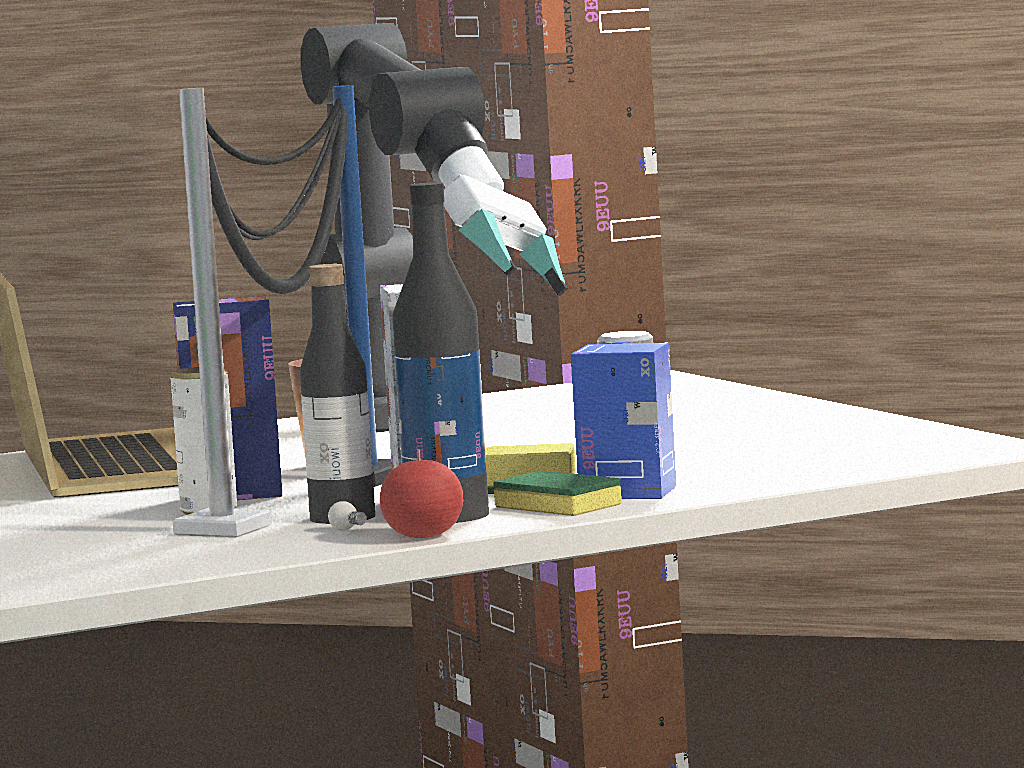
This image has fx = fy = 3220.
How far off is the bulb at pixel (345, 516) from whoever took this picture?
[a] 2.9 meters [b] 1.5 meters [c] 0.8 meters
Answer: a
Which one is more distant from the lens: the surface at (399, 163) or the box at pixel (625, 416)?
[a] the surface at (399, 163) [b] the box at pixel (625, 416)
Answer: a
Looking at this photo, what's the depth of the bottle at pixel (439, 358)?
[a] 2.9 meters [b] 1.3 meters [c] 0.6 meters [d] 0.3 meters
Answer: a
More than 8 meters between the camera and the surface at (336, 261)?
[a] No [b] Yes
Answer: a
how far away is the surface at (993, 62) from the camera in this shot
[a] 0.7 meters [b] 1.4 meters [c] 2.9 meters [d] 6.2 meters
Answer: d
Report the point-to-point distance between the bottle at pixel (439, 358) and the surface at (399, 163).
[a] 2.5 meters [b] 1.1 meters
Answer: a
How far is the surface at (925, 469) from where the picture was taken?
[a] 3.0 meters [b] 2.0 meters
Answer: a
